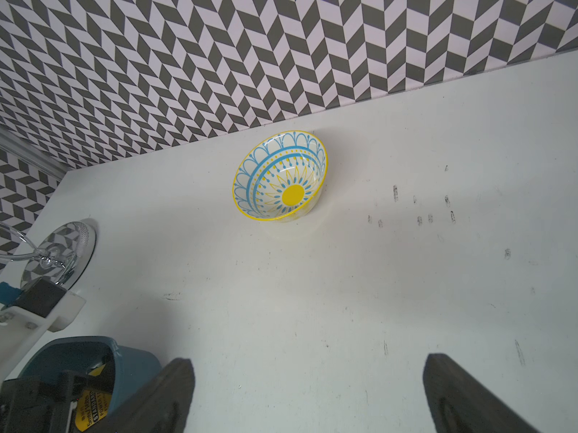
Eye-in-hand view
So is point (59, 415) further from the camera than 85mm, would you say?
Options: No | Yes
Yes
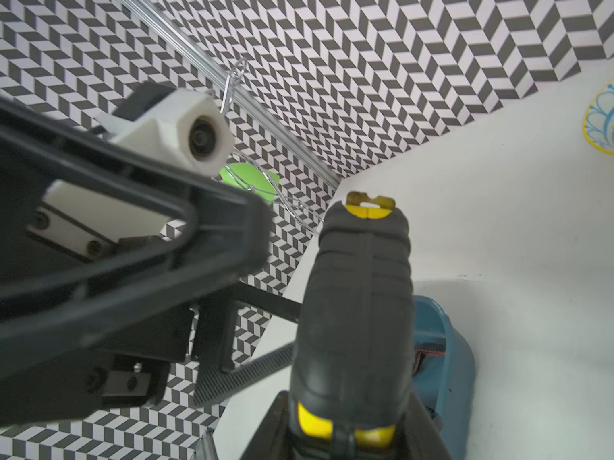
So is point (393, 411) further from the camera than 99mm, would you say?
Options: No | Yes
No
